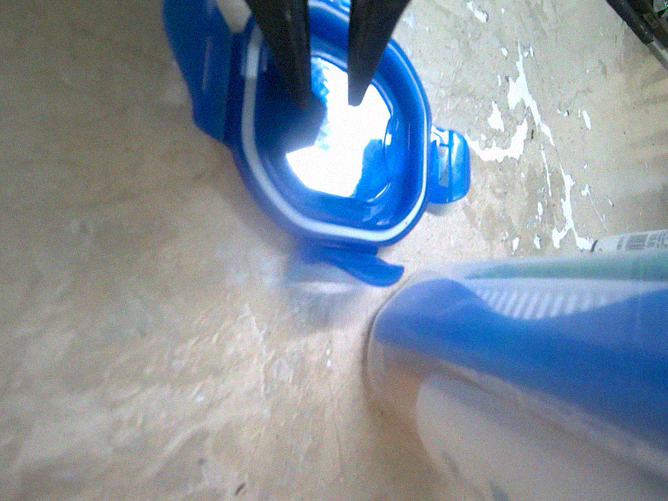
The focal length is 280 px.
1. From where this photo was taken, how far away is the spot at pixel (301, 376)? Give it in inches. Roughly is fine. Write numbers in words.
Four inches
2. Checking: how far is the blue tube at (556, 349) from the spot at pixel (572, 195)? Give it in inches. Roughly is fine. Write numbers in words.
Eight inches
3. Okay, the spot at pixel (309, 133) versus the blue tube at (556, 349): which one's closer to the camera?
The blue tube at (556, 349)
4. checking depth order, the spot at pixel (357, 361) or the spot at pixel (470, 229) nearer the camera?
The spot at pixel (357, 361)
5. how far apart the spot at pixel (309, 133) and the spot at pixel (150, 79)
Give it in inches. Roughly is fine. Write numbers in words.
Two inches
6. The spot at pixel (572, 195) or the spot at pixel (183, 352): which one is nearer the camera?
The spot at pixel (183, 352)
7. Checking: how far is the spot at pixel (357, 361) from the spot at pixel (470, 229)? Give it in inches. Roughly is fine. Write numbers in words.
Four inches
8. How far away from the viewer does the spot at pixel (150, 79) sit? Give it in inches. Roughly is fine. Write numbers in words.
Three inches
